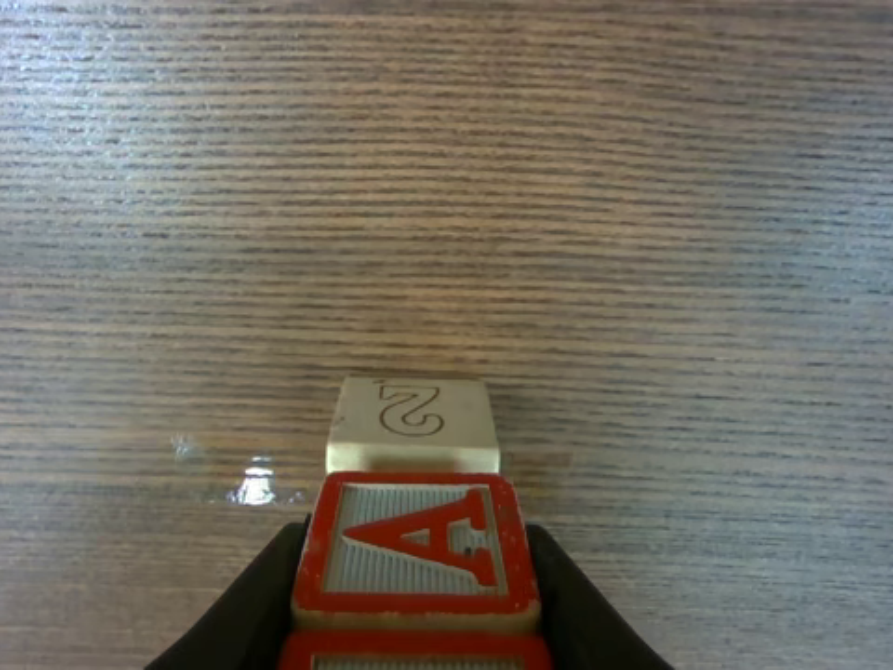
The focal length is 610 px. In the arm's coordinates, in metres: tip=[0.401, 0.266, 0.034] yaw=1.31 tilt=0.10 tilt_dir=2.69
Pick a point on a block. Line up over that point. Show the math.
Block: at (413, 425)
Where the gripper would land: (415, 426)
Offset right in the picture ≈ 0.000 m
Offset up in the picture ≈ 0.011 m
Picture right, in the arm's axes = (cos(yaw), sin(yaw)) = (cos(1.31), sin(1.31)) = (0.258, 0.966)
Picture up, in the arm's axes = (-sin(yaw), cos(yaw)) = (-0.966, 0.258)
Move = offset right × picture right + offset up × picture up = 0.000 × (0.258, 0.966) + 0.011 × (-0.966, 0.258) = (-0.011, 0.003) m
New position = tip + move = (0.401, 0.266) + (-0.011, 0.003) = (0.390, 0.269) m
Distance to move = √((-0.011)² + 0.003²) = 0.011 m
Lined up to begin with (within 0.02 m)? 0.011 < 0.02, so yes
